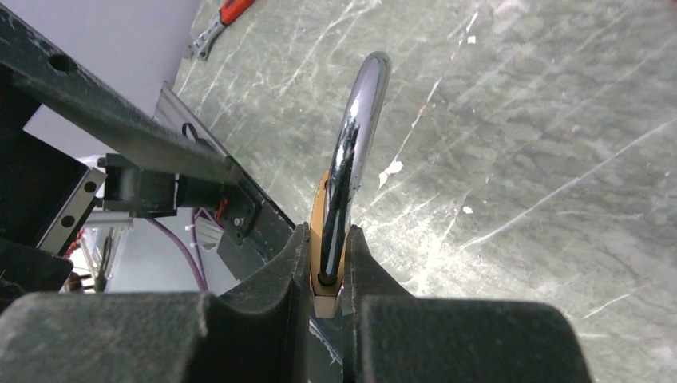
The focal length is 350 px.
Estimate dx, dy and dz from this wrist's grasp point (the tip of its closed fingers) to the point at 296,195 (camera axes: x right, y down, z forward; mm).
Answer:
(-52, -12, 267)

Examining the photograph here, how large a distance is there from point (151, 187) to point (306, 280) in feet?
1.208

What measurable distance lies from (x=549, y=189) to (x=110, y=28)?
673 mm

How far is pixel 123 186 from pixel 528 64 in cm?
41.9

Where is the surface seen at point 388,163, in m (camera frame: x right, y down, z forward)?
(0.042, -0.025, 0.334)

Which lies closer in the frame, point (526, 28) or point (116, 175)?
point (526, 28)

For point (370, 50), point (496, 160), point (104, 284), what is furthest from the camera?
point (104, 284)

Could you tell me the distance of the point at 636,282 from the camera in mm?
214

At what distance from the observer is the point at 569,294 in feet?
0.774

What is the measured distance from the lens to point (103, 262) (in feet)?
2.832

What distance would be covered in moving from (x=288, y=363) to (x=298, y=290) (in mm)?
17

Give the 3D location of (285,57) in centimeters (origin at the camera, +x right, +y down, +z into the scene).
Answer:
(-7.6, -17.0, 44.1)

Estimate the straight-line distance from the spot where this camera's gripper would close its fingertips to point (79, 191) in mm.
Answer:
136

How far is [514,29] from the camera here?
0.875ft

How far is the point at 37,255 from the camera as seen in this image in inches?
6.14

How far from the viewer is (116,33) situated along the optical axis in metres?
0.573

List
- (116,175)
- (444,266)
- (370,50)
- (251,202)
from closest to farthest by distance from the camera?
(444,266) → (370,50) → (116,175) → (251,202)

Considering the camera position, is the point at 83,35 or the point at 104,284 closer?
the point at 83,35

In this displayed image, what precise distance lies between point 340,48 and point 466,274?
26.7cm

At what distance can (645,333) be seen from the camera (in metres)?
0.210

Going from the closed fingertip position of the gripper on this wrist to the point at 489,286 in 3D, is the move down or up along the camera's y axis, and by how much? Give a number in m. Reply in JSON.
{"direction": "down", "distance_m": 0.056}

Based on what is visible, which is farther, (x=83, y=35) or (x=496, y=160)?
(x=83, y=35)

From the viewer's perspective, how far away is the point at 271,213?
44.3 centimetres

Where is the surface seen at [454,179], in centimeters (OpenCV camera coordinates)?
(9.3, -0.8, 29.2)

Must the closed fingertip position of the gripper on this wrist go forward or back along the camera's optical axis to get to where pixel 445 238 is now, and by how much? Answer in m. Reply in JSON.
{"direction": "forward", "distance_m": 0.145}

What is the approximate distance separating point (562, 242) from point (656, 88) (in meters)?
0.112

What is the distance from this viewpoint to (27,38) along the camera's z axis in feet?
0.436
